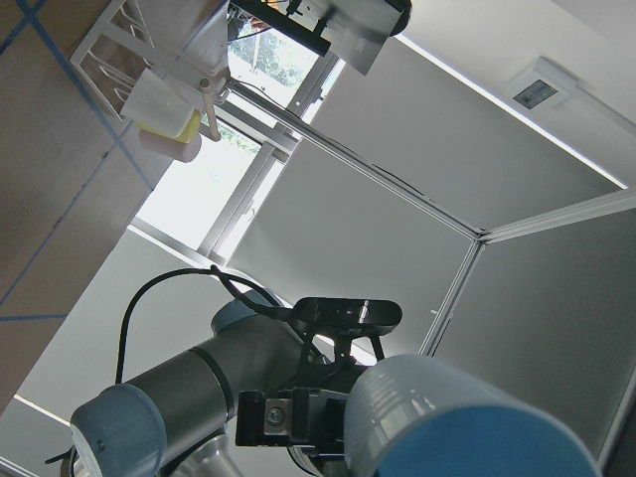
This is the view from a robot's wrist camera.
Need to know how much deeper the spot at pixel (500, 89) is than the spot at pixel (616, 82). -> 0.51 meters
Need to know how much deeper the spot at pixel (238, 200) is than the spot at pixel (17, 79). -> 2.14 meters
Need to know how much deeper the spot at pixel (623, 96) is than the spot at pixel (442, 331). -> 0.94 meters
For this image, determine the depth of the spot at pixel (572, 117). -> 2.59 meters
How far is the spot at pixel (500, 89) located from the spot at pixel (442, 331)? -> 1.96 meters
